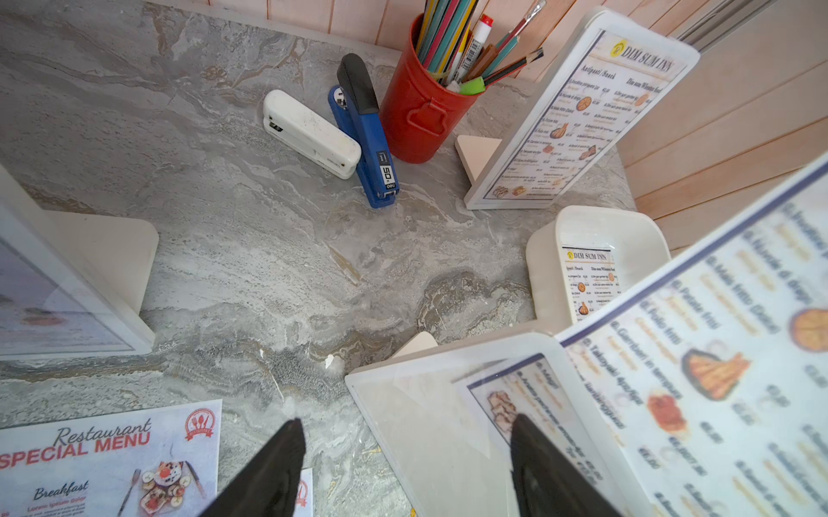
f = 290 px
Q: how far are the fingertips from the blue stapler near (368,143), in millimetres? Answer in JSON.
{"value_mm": 277}

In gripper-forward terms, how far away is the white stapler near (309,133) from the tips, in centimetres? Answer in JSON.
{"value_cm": 25}

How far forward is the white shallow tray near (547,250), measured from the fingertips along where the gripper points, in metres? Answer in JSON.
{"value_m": 0.27}

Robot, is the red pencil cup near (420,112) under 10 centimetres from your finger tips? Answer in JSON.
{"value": false}

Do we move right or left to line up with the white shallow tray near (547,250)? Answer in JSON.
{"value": "right"}

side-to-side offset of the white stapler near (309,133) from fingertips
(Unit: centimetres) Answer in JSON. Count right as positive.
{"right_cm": -10}

